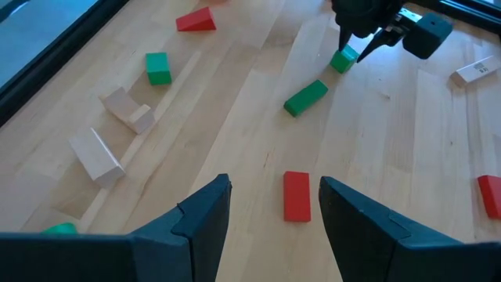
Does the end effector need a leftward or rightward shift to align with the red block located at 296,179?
right
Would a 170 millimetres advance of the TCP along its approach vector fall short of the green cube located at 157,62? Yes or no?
yes
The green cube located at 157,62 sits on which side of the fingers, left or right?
left
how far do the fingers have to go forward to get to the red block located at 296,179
197 millimetres
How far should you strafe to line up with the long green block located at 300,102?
60 millimetres to the right
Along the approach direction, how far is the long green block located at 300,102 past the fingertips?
287 millimetres
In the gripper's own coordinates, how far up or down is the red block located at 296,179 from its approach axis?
101 millimetres down
